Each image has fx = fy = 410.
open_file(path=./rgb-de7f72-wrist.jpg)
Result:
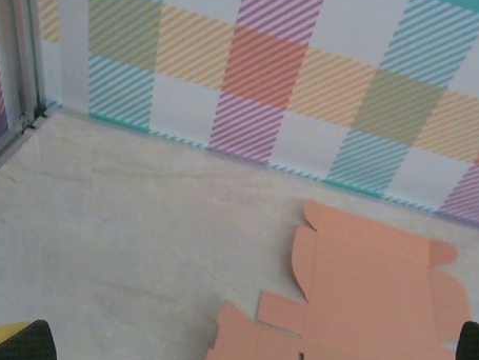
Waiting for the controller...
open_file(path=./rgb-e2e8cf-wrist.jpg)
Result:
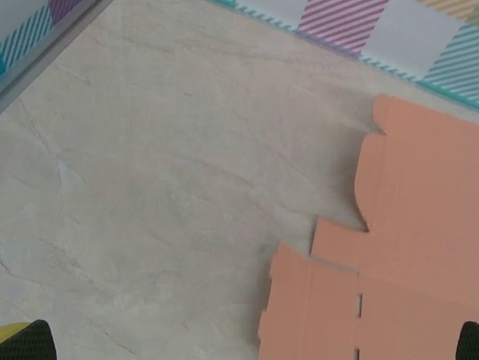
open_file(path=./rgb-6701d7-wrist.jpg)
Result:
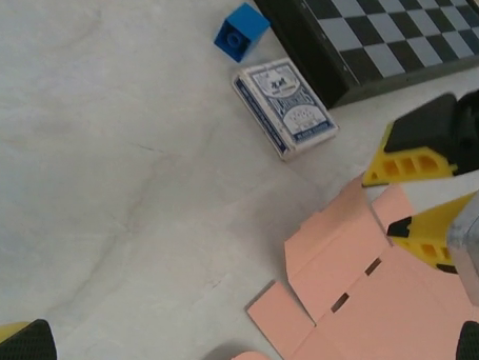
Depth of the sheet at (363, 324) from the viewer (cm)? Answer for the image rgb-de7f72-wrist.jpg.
around 40.9 cm

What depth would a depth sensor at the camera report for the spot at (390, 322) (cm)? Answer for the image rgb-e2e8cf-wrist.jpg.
around 33.1 cm

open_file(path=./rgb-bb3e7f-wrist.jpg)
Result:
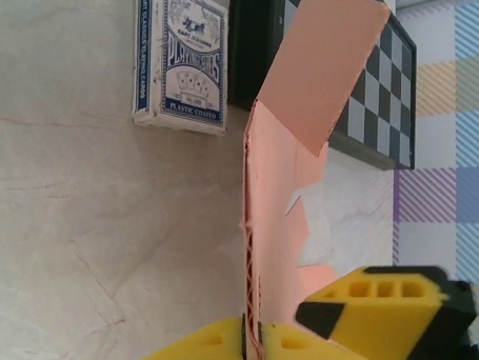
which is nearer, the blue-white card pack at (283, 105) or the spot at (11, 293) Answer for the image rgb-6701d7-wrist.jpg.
the spot at (11, 293)

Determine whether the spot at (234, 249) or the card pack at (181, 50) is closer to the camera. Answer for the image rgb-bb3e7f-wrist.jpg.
the card pack at (181, 50)

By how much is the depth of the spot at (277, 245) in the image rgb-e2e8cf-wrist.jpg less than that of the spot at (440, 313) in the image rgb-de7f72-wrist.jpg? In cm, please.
9.2 cm

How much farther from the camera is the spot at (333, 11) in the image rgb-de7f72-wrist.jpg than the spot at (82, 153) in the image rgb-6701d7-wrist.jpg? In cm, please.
15.7 cm

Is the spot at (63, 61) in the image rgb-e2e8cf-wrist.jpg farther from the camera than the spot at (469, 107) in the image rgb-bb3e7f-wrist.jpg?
nope

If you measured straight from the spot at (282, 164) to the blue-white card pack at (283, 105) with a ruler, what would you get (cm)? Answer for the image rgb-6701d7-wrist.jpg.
around 5.3 cm

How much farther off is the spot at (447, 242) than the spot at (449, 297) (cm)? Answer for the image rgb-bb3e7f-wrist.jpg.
around 45.1 cm

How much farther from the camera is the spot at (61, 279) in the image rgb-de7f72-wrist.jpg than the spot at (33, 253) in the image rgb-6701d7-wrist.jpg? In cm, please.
12.2 cm

